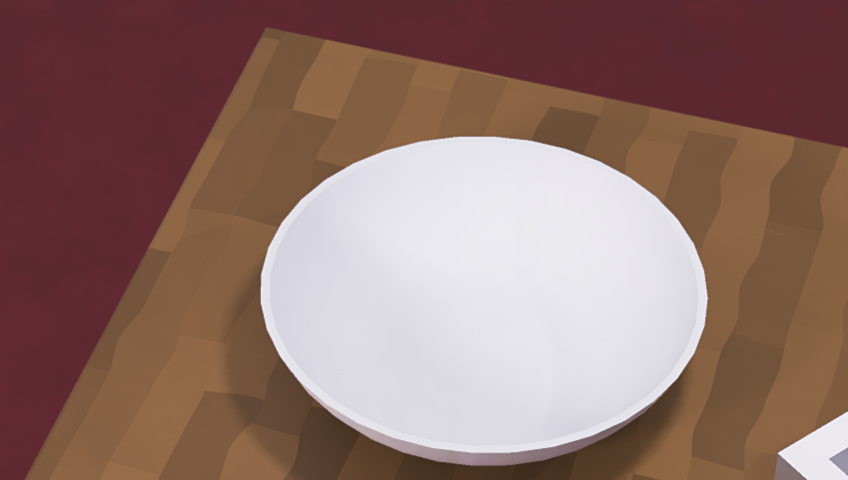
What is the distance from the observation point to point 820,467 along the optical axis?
78.1 cm

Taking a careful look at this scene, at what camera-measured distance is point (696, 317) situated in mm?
1004

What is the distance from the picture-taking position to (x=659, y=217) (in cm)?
104.2

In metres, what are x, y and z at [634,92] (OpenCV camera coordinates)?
(0.168, -0.118, 2.339)

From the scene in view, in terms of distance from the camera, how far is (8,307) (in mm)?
2157

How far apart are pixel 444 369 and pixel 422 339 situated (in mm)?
17

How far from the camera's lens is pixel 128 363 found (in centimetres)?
103.9

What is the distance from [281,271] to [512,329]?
87 mm

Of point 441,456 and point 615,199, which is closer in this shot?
point 441,456

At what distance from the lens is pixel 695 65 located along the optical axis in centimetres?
236.4

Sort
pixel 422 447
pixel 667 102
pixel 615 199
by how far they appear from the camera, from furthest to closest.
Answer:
pixel 667 102
pixel 615 199
pixel 422 447

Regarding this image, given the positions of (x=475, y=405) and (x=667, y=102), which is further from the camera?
(x=667, y=102)

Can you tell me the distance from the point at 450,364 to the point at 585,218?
0.252 feet

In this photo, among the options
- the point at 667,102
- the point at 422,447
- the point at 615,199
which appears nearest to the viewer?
the point at 422,447

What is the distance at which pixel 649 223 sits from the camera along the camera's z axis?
1.046 meters

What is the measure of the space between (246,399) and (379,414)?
49mm

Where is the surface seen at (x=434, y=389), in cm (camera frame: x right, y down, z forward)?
(0.4, 5.2, 102.6)

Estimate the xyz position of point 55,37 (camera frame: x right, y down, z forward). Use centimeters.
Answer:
(-29.9, -16.4, 237.8)

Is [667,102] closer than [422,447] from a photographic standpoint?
No

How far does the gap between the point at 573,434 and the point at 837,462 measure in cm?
18.7

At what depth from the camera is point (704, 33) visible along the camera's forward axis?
94.19 inches

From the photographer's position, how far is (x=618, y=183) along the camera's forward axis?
41.51 inches

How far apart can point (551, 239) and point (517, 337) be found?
0.043 metres
